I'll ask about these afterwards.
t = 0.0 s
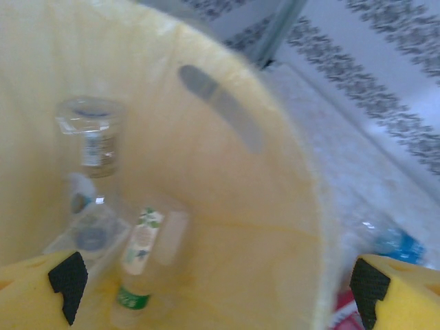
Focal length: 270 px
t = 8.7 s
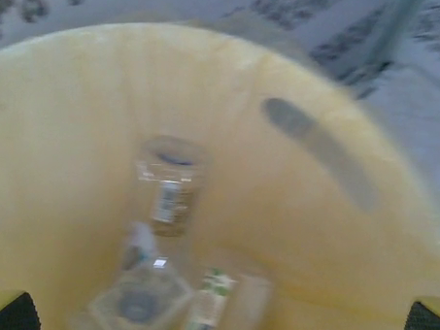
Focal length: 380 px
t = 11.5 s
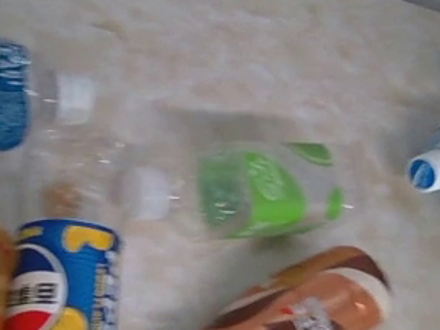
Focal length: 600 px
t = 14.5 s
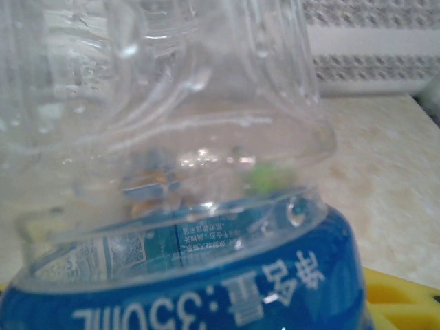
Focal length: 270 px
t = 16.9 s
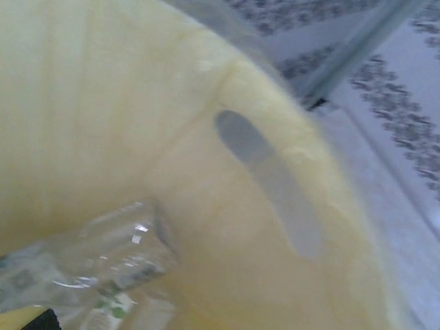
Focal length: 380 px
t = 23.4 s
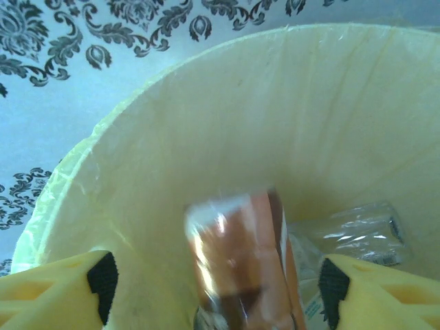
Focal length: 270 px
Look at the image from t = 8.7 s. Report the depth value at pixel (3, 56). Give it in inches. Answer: Looks like 7.6 inches.
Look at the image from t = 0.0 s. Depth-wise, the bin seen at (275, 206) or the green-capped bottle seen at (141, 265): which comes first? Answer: The bin is closest.
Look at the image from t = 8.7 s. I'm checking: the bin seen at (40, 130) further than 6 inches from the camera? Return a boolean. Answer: True
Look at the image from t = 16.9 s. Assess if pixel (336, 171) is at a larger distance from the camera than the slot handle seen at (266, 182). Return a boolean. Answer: False
